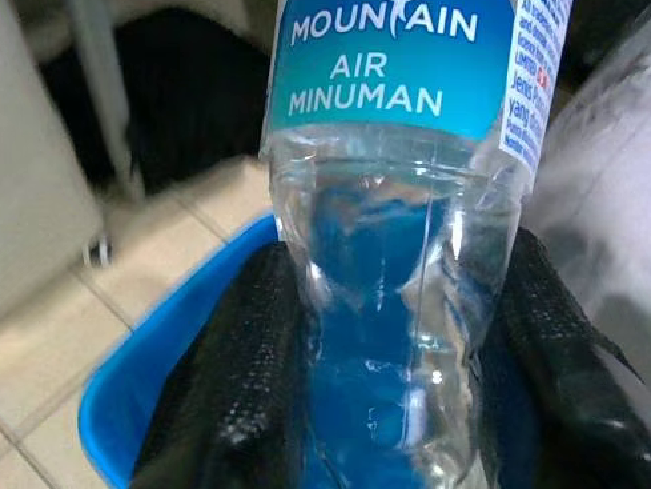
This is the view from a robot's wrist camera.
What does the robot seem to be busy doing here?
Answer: Handling a plastic drink bottle over a bin
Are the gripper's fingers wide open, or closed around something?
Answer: Closed around something
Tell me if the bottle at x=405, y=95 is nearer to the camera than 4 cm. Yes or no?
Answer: no
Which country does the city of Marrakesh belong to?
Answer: Morocco
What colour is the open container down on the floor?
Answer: The container on the floor is bright blue.
